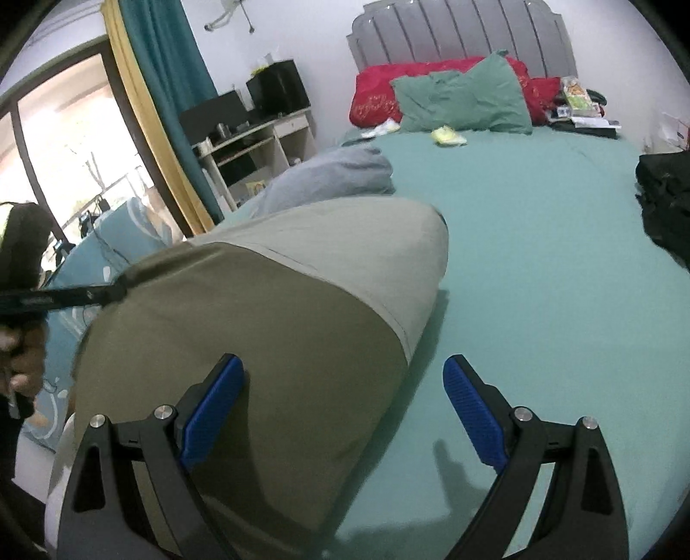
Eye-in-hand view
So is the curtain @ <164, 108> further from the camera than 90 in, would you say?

No

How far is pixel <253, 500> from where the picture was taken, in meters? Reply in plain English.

Pixel <253, 500> appears at a camera distance of 0.086 m.

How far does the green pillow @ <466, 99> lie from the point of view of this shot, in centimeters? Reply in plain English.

The green pillow @ <466, 99> lies at roughly 75.6 cm from the camera.

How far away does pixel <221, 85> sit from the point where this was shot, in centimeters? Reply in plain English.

Pixel <221, 85> lies at roughly 150.6 cm from the camera.

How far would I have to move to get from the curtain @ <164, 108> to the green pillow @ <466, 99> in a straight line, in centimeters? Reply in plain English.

The curtain @ <164, 108> and the green pillow @ <466, 99> are 160.2 cm apart.

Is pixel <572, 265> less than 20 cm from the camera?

No

